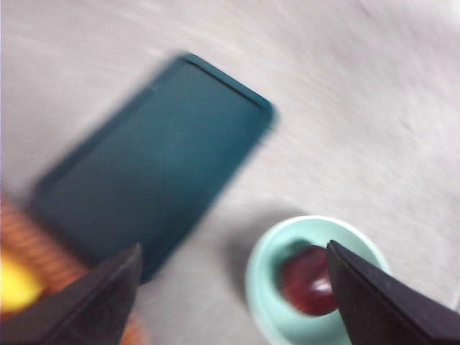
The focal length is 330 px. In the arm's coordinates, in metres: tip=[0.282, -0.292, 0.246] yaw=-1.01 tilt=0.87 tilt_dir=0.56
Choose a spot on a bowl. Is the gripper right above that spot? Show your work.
Bowl: at (284, 326)
Going straight down, the gripper lands at: (237, 314)
Offset right in the image ≈ 0.045 m
Offset up in the image ≈ -0.011 m
Image right, in the arm's axes = (cos(yaw), sin(yaw)) = (cos(-1.01), sin(-1.01)) = (0.532, -0.847)
Image up, in the arm's axes = (-sin(yaw), cos(yaw)) = (0.847, 0.532)
Move = offset right × image right + offset up × image up = 0.045 × (0.532, -0.847) + (-0.011) × (0.847, 0.532) = (0.015, -0.044) m
Target = tip + move = (0.282, -0.292) + (0.015, -0.044) = (0.297, -0.336) m
Distance to move = √(0.015² + (-0.044)²) = 0.046 m
Lined up (within 0.02 m)? 0.046 ≥ 0.02, so no
